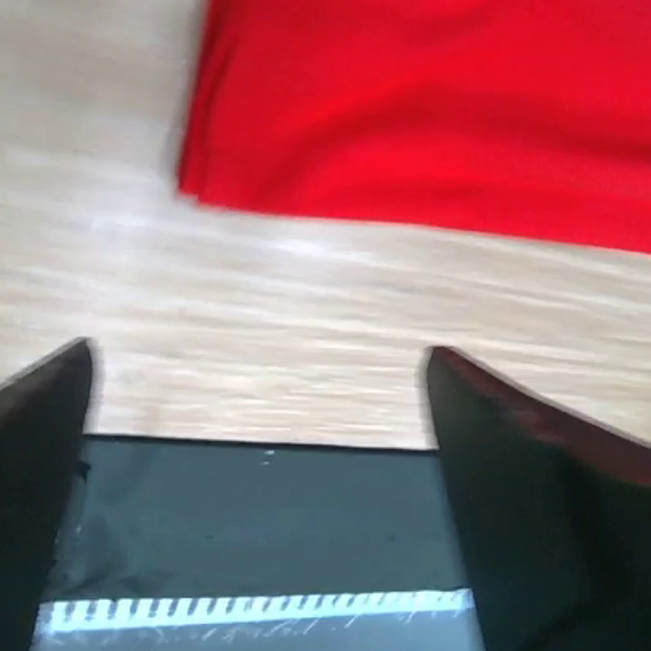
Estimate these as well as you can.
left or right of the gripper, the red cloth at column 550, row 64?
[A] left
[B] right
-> [B] right
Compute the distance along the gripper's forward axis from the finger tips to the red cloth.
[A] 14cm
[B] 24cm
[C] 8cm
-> [A] 14cm
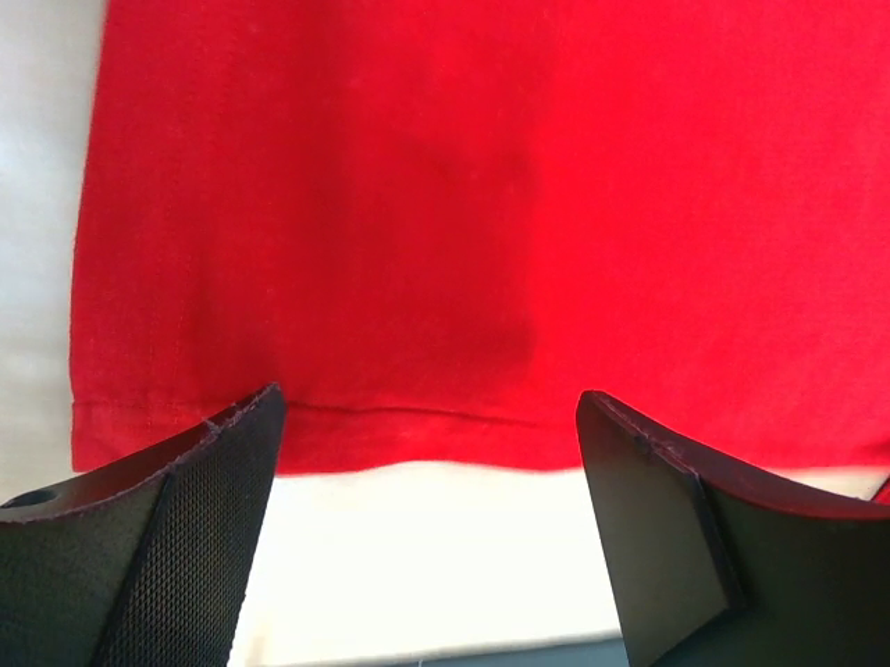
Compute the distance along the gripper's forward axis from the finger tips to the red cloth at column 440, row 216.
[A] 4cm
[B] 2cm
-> [A] 4cm
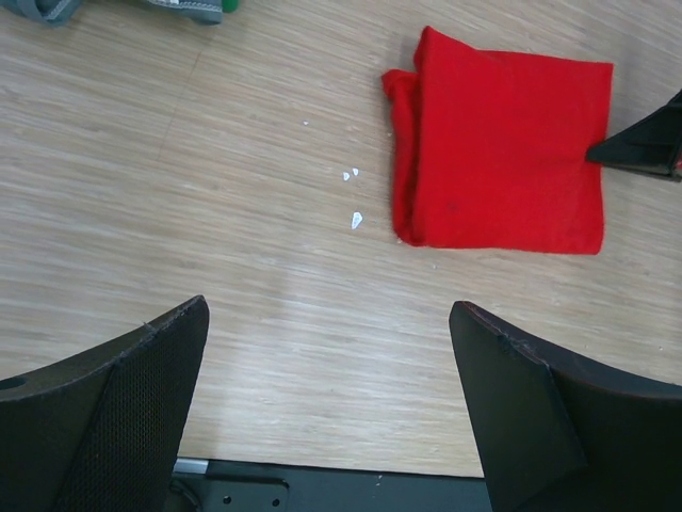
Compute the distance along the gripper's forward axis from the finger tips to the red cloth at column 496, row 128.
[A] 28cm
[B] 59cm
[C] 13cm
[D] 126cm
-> [A] 28cm
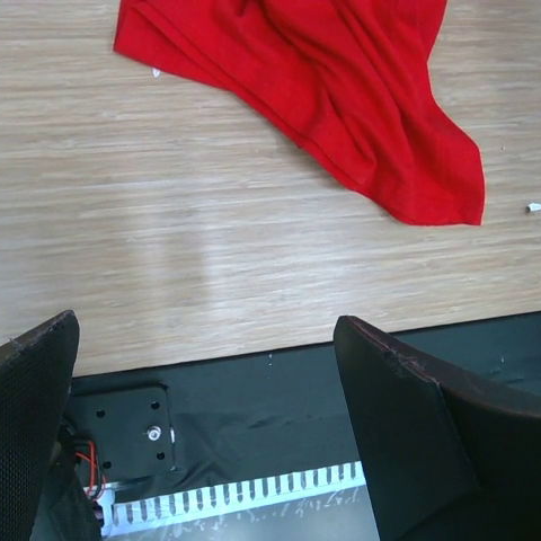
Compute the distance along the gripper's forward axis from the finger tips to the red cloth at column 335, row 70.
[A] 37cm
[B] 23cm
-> [B] 23cm
